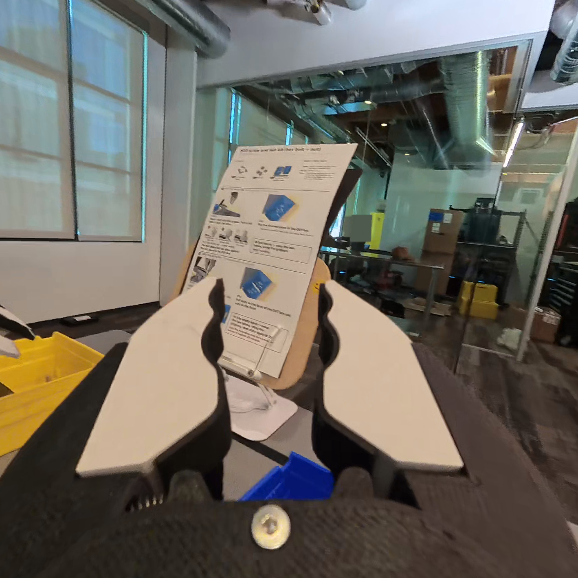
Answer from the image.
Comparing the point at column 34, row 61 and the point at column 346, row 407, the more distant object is the point at column 34, row 61.
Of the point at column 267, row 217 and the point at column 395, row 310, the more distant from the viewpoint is the point at column 395, row 310.
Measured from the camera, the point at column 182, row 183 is 3.5 m away.
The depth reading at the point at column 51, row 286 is 2.8 m.
